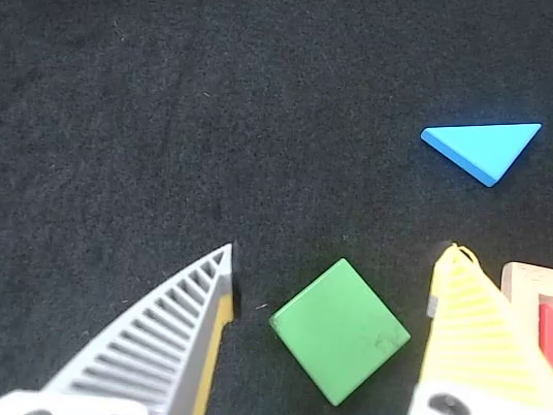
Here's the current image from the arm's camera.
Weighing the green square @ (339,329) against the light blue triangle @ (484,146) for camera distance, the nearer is the green square.
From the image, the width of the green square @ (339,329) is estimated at 3.5 cm.
